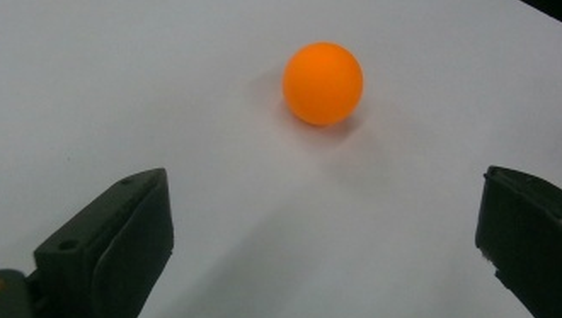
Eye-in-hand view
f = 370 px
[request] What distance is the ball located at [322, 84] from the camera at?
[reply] Along the camera's viewing axis, the ball located at [322, 84] is 16.7 cm out.
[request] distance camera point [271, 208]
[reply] Point [271, 208] appears at a camera distance of 15.9 cm.
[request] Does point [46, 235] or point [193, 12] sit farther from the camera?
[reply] Of the two, point [46, 235] and point [193, 12], the farther is point [193, 12].
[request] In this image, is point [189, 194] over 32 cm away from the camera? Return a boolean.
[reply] false
